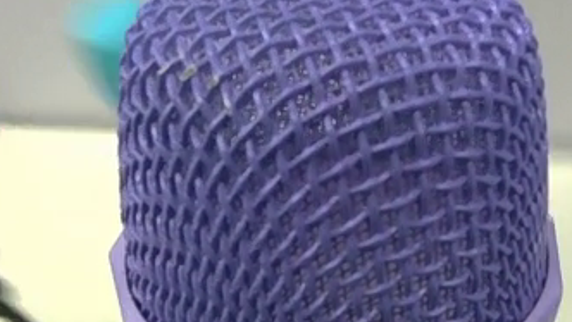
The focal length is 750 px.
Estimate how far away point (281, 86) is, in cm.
6.2
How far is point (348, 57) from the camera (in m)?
0.06
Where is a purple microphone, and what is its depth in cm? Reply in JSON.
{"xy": [336, 247], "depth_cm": 6.6}
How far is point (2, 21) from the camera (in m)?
0.80
